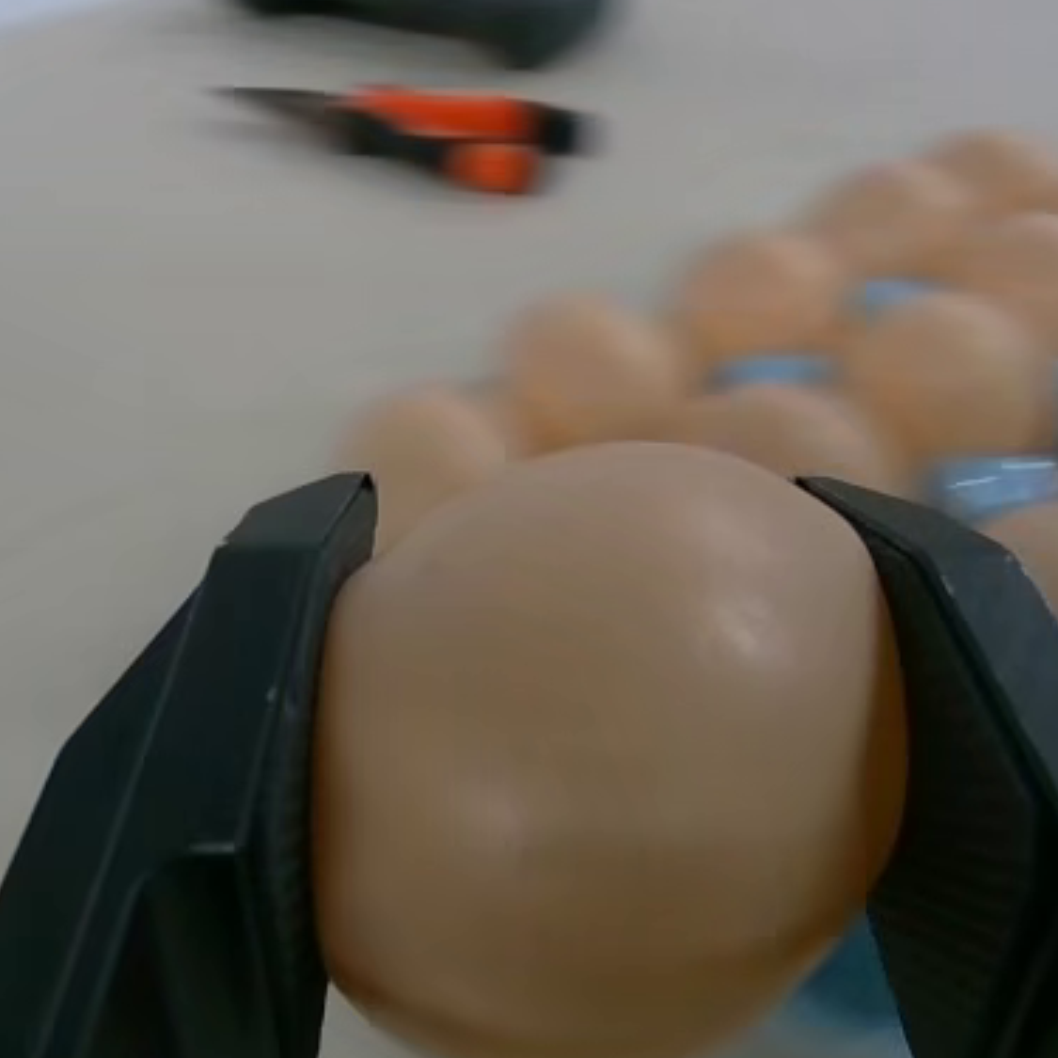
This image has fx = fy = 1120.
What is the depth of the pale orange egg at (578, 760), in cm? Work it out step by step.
Real span ≈ 3.5 cm
Edges: (324, 735), (863, 789)
Span in pixels = √((863 - 324)² + (789 - 735)²) = 542 px
Depth = focal length × real span / span in pixels = 1120 × 3.5 / 542 = 7.2 cm
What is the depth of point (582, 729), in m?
0.067
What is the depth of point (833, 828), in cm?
7.0
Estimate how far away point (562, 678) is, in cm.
6.9
